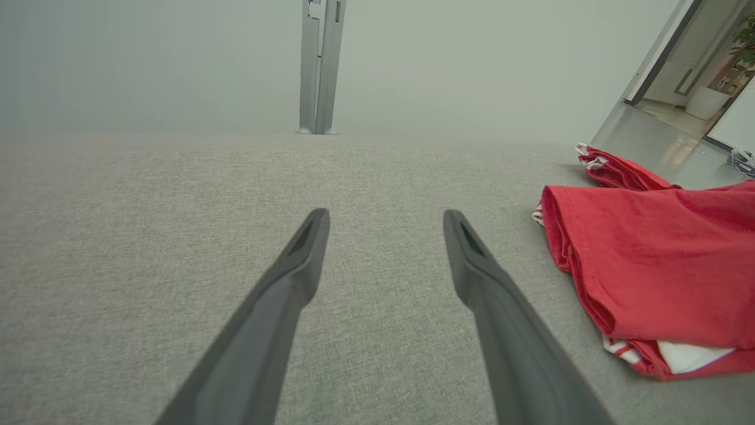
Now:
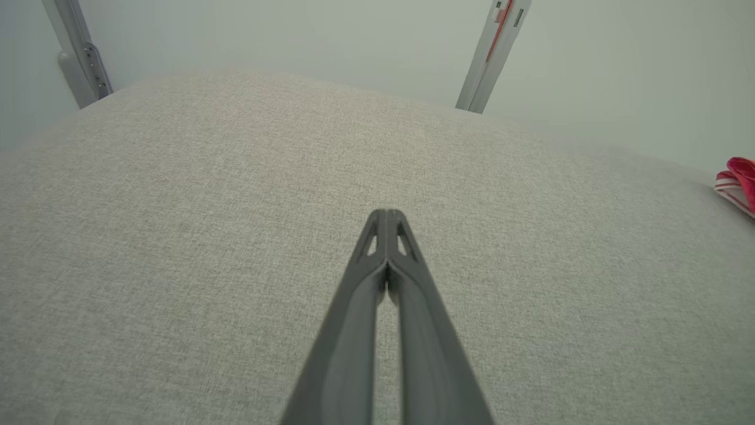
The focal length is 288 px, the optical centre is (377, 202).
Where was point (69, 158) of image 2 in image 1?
out of view
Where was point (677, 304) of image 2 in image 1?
hidden
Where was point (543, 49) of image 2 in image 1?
[373, 44]
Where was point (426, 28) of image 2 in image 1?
[233, 36]
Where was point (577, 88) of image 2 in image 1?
[418, 80]
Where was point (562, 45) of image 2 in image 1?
[391, 38]
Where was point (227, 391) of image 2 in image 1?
out of view
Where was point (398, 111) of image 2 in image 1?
[165, 168]
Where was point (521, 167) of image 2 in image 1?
[340, 217]
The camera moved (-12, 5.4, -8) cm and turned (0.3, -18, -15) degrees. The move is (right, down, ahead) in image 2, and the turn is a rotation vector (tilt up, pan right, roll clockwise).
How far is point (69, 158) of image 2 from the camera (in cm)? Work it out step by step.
In image 1: out of view, so can't triangulate
Depth by eye ≈ 22.5 cm
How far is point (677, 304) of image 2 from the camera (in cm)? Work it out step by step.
In image 1: hidden, so can't triangulate
Depth by eye ≈ 21.5 cm
